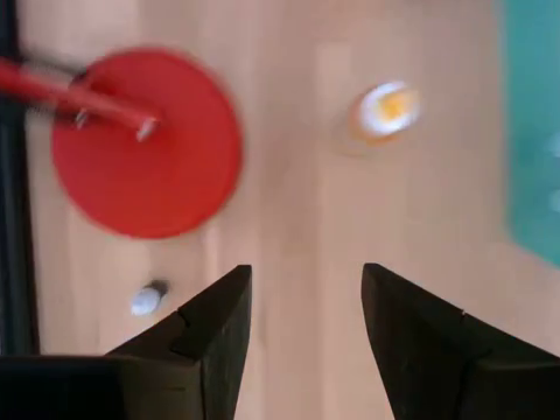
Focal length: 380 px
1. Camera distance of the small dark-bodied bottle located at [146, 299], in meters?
The camera is 0.295 meters from the small dark-bodied bottle located at [146, 299].
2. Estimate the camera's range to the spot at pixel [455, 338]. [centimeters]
It's 6.2 centimeters away.
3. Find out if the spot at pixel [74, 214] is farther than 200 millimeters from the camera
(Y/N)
Y
